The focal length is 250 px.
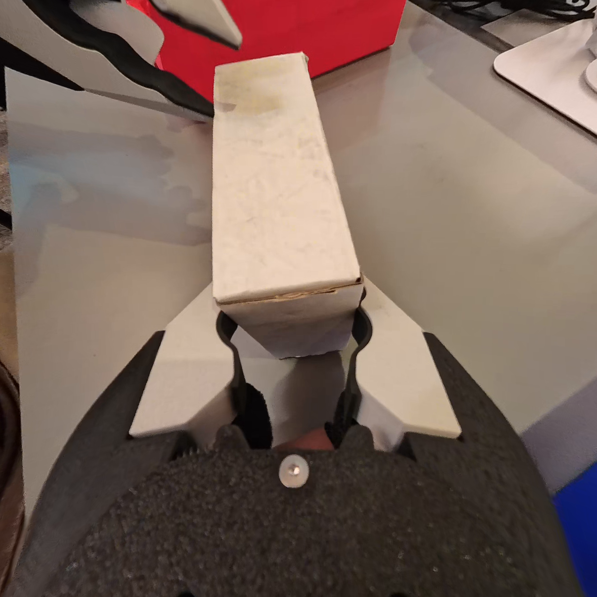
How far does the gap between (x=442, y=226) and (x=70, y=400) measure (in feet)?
1.062

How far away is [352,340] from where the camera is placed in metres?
0.185

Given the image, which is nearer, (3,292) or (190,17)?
(190,17)

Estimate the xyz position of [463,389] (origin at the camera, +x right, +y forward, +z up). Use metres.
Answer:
(0.046, 0.070, -0.025)

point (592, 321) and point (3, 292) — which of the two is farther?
point (3, 292)

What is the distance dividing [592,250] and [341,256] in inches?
9.44

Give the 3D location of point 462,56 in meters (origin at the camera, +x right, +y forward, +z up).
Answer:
(0.198, 0.304, 0.293)

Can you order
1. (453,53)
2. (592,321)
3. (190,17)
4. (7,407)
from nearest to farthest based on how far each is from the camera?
1. (190,17)
2. (592,321)
3. (7,407)
4. (453,53)

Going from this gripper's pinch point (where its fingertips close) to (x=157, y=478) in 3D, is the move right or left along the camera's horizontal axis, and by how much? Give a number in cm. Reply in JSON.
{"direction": "left", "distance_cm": 2.6}

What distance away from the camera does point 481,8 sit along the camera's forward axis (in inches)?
13.46

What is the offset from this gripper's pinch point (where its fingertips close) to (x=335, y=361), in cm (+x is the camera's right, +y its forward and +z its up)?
(2.7, 2.7, -6.0)

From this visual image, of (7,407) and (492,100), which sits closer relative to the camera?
(7,407)

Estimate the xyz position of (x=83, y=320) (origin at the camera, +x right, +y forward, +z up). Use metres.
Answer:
(-0.179, 0.209, -0.018)

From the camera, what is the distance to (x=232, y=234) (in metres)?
0.096

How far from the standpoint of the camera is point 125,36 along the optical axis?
0.414 feet

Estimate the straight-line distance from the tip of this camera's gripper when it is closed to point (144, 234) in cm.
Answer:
17.7

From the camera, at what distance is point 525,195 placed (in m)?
0.220

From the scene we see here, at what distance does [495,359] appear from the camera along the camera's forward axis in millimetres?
171

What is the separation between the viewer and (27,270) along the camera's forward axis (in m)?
0.234

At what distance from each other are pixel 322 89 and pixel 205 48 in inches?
5.37

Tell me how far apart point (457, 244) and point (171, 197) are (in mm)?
272

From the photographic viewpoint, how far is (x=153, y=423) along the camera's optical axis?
62 mm

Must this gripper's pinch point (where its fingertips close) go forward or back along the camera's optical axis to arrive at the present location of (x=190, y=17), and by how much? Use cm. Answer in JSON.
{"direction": "back", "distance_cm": 5.7}

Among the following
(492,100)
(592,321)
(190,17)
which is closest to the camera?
(190,17)

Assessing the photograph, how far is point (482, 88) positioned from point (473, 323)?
0.924 feet

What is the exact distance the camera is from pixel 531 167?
23.1cm

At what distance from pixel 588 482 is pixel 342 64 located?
441 mm
